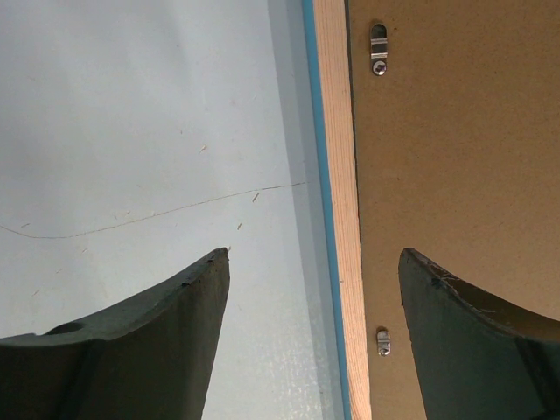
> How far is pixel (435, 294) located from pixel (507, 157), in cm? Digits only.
17.0
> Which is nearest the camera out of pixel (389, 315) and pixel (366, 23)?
pixel (366, 23)
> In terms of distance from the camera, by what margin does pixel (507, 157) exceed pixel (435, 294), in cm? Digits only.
12.4
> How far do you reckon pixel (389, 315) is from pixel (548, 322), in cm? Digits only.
18.8
